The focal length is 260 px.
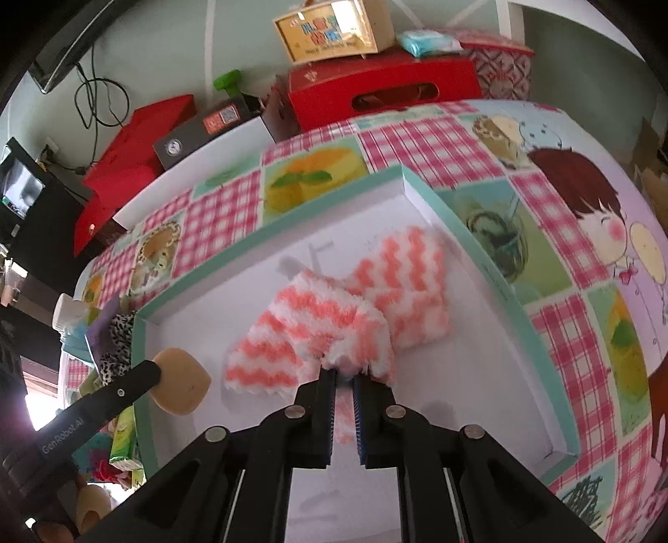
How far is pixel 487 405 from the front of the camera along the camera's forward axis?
119 mm

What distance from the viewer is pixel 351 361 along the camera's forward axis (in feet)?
0.35

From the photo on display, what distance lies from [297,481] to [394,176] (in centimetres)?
23.0

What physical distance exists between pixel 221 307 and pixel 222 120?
0.31 meters

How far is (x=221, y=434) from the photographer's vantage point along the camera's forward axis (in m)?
0.06

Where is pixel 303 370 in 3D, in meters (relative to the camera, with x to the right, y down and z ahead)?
(-0.018, 0.039, 0.127)

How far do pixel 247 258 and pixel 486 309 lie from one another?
18.5 centimetres

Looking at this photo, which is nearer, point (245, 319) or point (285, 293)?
point (285, 293)

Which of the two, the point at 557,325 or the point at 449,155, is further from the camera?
the point at 449,155

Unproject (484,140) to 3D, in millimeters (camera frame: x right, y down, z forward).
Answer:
(157, -167, 207)

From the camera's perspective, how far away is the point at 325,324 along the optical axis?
0.403ft

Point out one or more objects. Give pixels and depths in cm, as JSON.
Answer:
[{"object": "cloth", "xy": [355, 301], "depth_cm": 12.1}]

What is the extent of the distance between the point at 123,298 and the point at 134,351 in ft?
0.54

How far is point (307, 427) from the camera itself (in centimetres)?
7.6

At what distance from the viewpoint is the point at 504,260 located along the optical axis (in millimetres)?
155

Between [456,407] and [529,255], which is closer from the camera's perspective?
[456,407]

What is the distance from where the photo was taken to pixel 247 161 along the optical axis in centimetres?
29.9

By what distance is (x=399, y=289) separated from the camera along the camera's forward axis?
0.14 m
